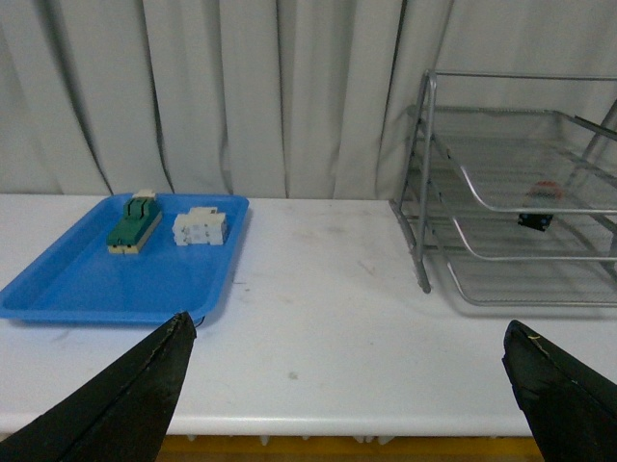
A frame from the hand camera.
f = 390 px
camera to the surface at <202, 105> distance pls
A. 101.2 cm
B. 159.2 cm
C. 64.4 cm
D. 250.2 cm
C
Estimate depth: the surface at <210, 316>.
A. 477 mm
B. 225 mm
A
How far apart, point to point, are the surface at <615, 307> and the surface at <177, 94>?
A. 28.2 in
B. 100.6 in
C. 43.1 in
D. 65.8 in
A
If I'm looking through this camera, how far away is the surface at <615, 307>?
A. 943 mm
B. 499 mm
B
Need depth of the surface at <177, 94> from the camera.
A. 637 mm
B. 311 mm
A
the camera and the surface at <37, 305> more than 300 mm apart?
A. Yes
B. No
A
